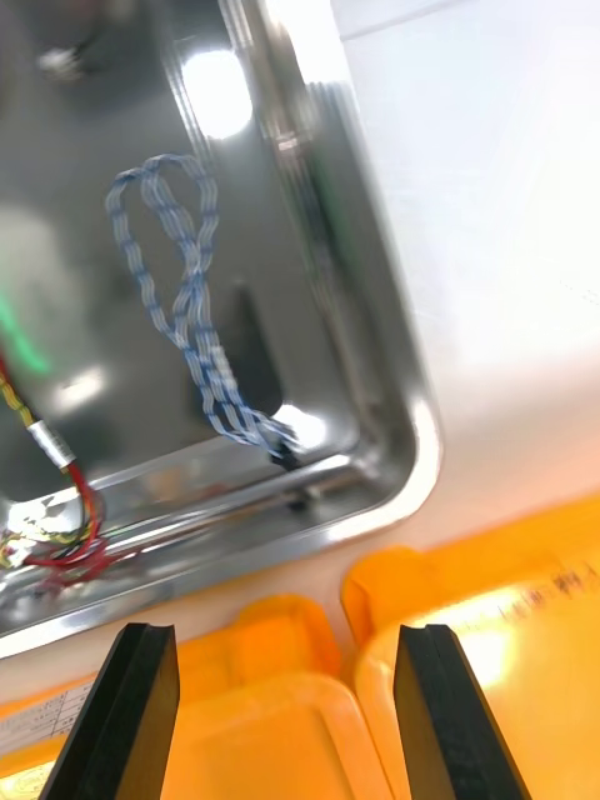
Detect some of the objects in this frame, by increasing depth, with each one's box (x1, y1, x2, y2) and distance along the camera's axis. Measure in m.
1. orange plastic bin: [345, 499, 600, 800]; 0.185 m
2. orange plastic bin: [0, 595, 391, 800]; 0.190 m
3. blue white twisted cable: [105, 154, 295, 455]; 0.222 m
4. metal tray: [0, 0, 440, 656]; 0.224 m
5. red yellow wire bundle: [0, 354, 110, 578]; 0.238 m

